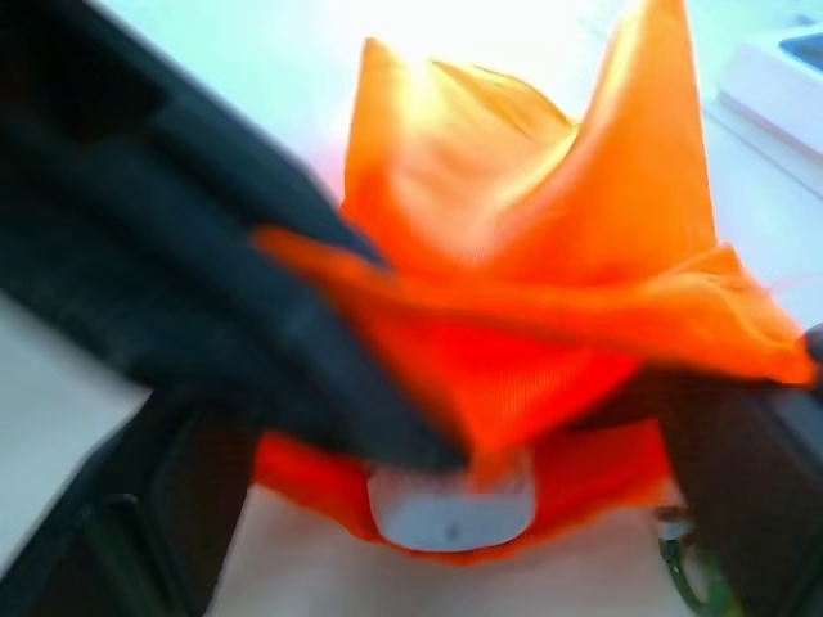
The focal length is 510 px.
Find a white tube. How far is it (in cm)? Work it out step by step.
Pixel: (449, 509)
Endpoints: (372, 515), (535, 499)
Apparent size = sqrt((535 - 372)**2 + (515 - 499)**2) = 164 px
Physical size ~ 2.9 cm
Depth = focal length * physical size / apparent size = 510 * 2.9 / 164 = 9.0 cm
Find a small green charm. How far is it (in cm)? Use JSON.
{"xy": [673, 557], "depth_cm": 11.0}
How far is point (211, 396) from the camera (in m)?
0.064
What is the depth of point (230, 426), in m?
0.072
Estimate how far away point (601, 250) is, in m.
0.075
